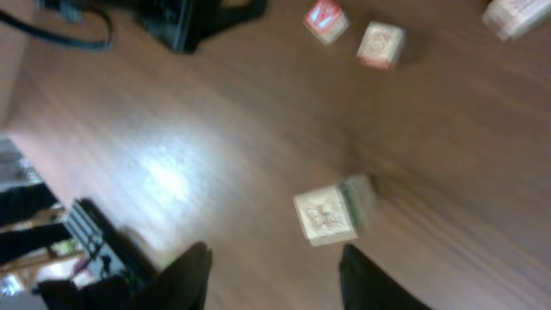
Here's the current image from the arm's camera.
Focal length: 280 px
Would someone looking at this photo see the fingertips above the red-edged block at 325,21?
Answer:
no
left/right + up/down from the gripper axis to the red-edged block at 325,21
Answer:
0.054 metres right, 0.077 metres up
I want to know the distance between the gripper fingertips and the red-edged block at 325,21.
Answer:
0.272 metres
